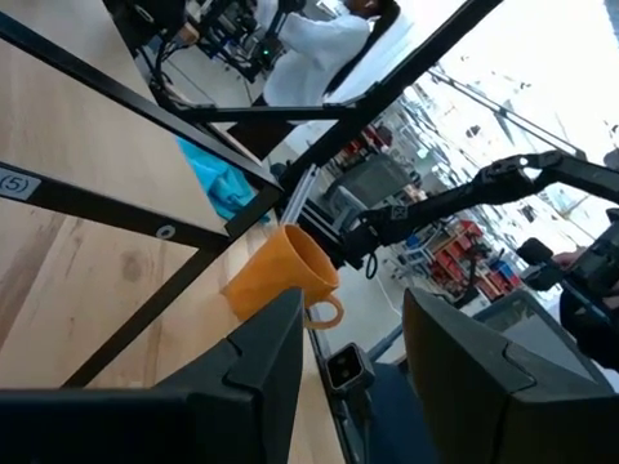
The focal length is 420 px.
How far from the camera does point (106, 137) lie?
16.9cm

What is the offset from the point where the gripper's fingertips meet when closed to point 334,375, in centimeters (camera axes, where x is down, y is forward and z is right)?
(14.6, 37.1, 1.6)

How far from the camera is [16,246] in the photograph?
0.959 feet

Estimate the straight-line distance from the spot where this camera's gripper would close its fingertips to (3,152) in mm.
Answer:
107

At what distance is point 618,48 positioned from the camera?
119.04 inches

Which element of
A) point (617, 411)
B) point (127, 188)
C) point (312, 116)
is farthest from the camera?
point (312, 116)

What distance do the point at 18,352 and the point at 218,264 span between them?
25.7 cm

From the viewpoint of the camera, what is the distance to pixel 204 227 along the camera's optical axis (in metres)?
0.183

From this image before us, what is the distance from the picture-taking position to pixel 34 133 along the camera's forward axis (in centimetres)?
13.4

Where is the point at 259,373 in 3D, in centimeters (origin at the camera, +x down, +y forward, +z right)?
(2.1, 6.2, -0.7)

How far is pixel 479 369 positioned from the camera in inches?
2.58

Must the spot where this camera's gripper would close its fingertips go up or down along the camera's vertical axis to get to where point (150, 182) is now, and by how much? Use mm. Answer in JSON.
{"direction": "up", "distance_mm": 40}

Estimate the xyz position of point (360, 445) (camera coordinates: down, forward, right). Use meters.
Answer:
(0.233, 0.450, 0.056)

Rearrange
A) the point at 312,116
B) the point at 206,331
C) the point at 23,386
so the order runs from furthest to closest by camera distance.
the point at 312,116 → the point at 206,331 → the point at 23,386

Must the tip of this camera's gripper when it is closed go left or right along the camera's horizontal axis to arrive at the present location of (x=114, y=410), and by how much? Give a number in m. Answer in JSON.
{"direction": "left", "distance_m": 0.030}

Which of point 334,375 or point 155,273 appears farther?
point 334,375

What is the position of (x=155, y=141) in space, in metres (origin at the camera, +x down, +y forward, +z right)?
(-0.044, 0.205, -0.074)

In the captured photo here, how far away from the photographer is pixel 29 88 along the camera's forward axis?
0.150 metres

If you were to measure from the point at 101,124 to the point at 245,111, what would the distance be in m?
0.599

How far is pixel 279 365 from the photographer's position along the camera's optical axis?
0.070 metres

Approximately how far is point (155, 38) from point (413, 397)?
1459mm

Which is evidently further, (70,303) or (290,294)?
(70,303)

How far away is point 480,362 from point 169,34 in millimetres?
729

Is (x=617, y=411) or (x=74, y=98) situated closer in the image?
(x=617, y=411)

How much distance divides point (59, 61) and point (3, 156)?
0.034 meters

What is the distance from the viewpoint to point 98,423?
0.035 m

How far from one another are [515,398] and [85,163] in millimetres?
146
